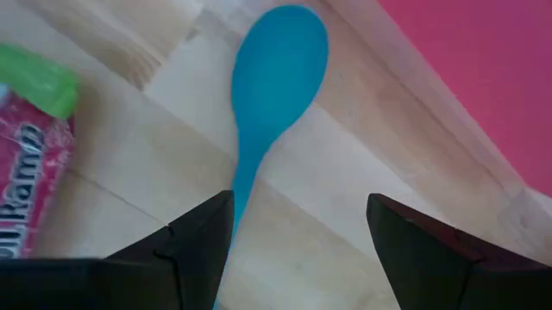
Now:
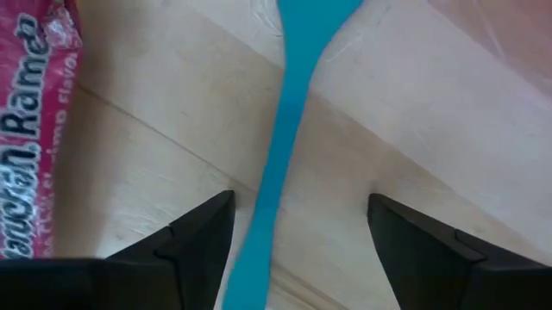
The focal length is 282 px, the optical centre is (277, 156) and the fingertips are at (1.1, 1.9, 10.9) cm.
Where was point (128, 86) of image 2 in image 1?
[105, 167]
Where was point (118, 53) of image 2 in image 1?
[98, 141]
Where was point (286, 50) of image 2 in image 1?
[240, 145]
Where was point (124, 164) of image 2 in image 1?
[94, 231]
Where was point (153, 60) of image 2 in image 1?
[131, 148]
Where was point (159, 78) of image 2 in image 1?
[135, 163]
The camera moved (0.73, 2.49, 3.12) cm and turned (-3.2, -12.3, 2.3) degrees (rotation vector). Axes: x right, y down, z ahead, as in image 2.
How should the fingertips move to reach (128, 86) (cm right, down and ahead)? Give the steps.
Match in image 1: (105, 167)
Lens distortion: small
With the camera's turn undone = (105, 167) rotated by (3.2, 12.3, -2.3) degrees = (180, 156)
Parallax in y = 156 − 86 = 70 px
Pixels from centre = 156 − 156 = 0 px
Depth = (focal length × move down − pixels from centre × move ahead) ÷ parallax = (282 × 2.49 − 0 × 3.12) ÷ 70 = (702.18 − 0) ÷ 70 = 702.18 ÷ 70 = 10.0 cm
Right of the camera = (x − centre x) × depth ÷ focal length = (128 − 277) × 10.0 ÷ 282 = -5.3 cm
Down from the camera = (y − centre y) × depth ÷ focal length = (86 − 156) × 10.0 ÷ 282 = -2.5 cm
Offset = (right, down, depth) − fingertips = (-5.3, -2.5, 10.0) − (1.1, 1.9, 10.9) = (-6.4, -4.4, -0.9) cm
Between the fingers? no
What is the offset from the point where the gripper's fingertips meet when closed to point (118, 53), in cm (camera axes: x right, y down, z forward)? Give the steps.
Match in image 1: (98, 141)
Lens distortion: small
With the camera's turn undone = (98, 141) rotated by (3.2, 12.3, -2.3) degrees = (173, 133)
Parallax in y = 133 − 53 = 80 px
Pixels from centre = 133 − 156 = -23 px
Depth = (focal length × move down − pixels from centre × move ahead) ÷ parallax = (282 × 2.49 − (-23) × 3.12) ÷ 80 = (702.18 − (-71.76)) ÷ 80 = 773.94 ÷ 80 = 9.7 cm
Right of the camera = (x − centre x) × depth ÷ focal length = (118 − 277) × 9.7 ÷ 282 = -5.5 cm
Down from the camera = (y − centre y) × depth ÷ focal length = (53 − 156) × 9.7 ÷ 282 = -3.5 cm
Offset = (right, down, depth) − fingertips = (-5.5, -3.5, 9.7) − (1.1, 1.9, 10.9) = (-6.6, -5.4, -1.2) cm
Between the fingers? no
